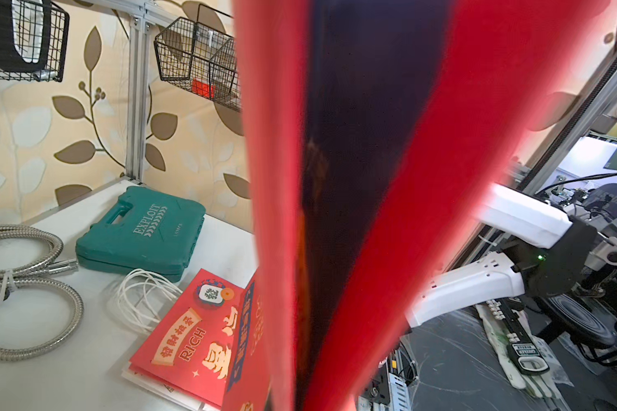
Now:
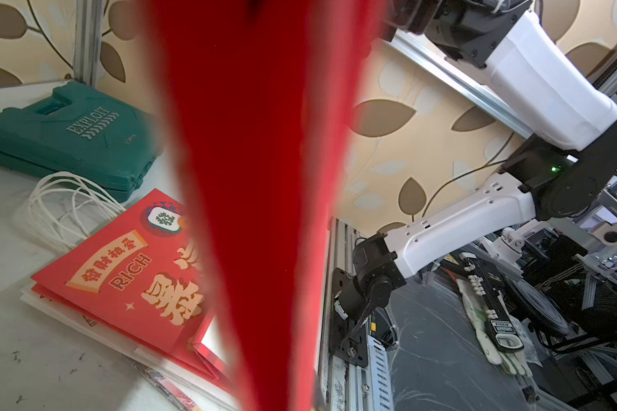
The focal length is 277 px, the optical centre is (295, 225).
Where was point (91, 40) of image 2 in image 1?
[138, 144]
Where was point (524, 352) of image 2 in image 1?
[551, 373]
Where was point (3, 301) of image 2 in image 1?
[110, 378]
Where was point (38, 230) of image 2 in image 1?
[123, 318]
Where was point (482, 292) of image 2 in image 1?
[501, 316]
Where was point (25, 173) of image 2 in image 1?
[110, 272]
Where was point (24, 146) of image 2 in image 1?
[108, 253]
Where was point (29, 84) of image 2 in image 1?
[97, 190]
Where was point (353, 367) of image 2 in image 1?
[377, 405]
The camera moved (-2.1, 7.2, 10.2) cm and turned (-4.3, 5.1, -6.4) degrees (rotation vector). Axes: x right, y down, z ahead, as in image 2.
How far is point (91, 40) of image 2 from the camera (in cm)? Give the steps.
Match in image 1: (138, 144)
Lens distortion: small, but non-square pixels can throw off triangulation
Depth ≈ 64.4 cm
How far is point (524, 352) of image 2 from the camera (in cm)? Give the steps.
Match in image 1: (551, 373)
Lens distortion: small, but non-square pixels can throw off triangulation
Depth ≈ 70.7 cm
